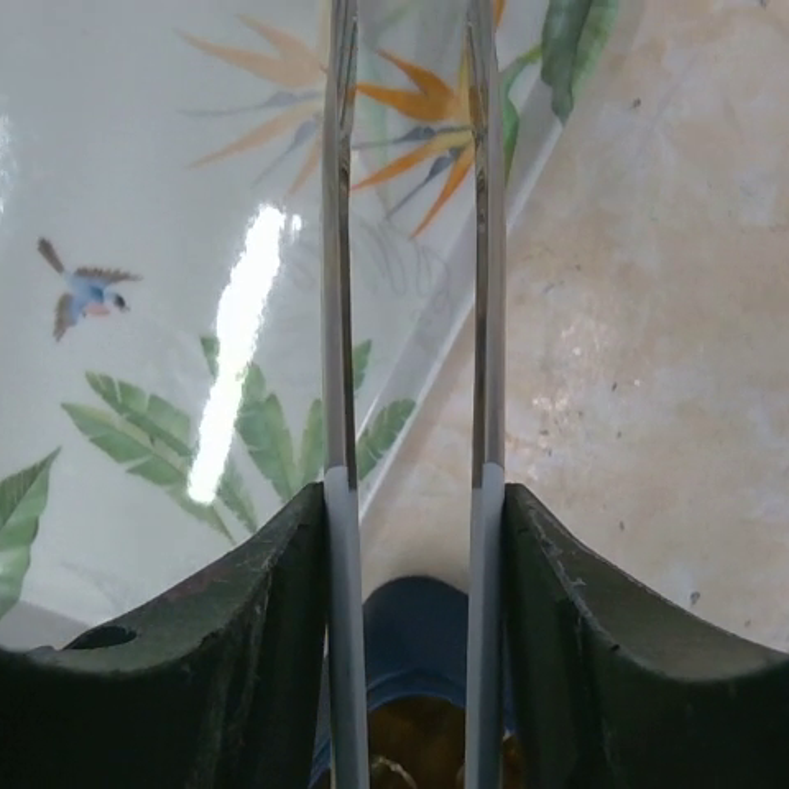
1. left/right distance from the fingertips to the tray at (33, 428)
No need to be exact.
0.13 meters left
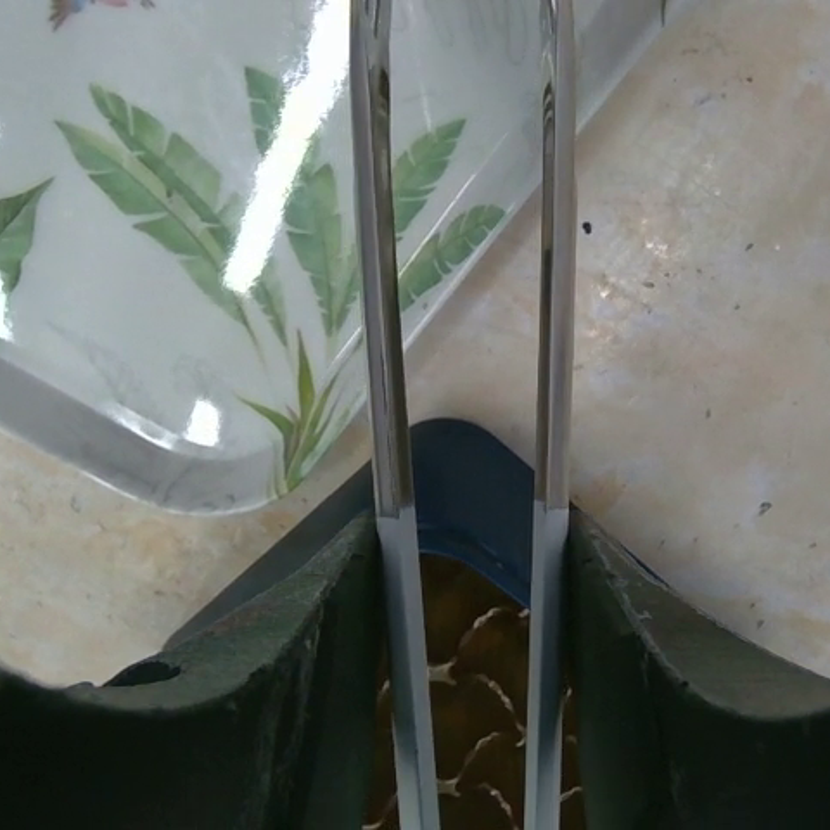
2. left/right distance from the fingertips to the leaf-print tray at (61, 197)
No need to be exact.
0.11 meters left
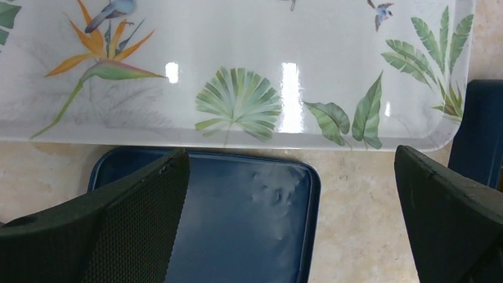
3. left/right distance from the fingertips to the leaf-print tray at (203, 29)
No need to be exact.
0.07 meters left
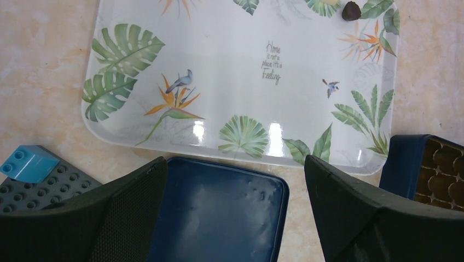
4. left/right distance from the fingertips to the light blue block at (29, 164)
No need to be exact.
0.22 meters left
